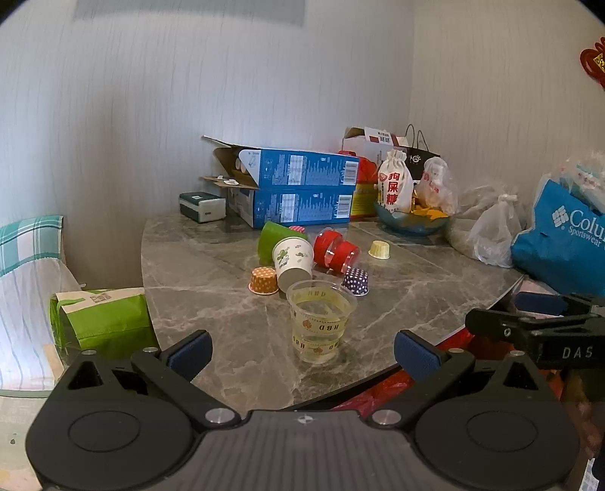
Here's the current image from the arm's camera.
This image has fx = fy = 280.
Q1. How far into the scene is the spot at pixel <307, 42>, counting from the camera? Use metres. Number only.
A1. 0.758

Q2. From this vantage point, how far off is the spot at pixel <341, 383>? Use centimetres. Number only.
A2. 27.6

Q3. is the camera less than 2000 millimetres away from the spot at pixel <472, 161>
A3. yes

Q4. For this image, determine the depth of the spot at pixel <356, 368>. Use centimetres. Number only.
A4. 29.7

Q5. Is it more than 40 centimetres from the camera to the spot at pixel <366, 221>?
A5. yes

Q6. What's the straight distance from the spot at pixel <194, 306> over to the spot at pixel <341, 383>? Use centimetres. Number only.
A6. 22.6

